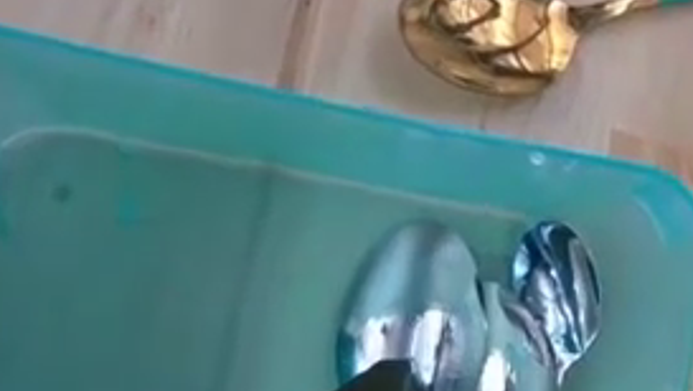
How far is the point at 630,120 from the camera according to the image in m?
0.255

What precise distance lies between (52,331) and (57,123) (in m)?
0.056

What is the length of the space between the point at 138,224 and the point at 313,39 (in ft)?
0.239

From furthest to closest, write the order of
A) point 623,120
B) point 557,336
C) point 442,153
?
point 623,120, point 557,336, point 442,153

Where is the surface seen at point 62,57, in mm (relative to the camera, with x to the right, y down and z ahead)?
(-60, -30, 193)

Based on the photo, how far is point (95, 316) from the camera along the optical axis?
0.236 metres

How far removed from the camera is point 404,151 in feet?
0.699

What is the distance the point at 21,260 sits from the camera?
236mm

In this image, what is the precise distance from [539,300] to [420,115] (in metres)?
0.066

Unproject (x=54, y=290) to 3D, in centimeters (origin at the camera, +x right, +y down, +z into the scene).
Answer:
(-7.7, 2.6, 23.6)

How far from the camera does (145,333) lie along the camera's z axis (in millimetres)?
236

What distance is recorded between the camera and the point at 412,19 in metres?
0.223

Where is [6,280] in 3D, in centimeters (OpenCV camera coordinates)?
(-8.8, 2.3, 23.5)

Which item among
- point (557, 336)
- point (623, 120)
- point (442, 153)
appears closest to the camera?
point (442, 153)

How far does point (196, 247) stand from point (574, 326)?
0.360ft

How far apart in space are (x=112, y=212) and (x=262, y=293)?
0.150 ft

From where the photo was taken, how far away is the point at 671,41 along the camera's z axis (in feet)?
0.850

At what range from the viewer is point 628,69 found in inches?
10.12

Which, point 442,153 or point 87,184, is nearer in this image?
point 442,153

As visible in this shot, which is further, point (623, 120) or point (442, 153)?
point (623, 120)

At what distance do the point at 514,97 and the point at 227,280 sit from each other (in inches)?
3.86

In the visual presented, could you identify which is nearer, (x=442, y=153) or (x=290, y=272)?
(x=442, y=153)

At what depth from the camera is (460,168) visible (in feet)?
0.720
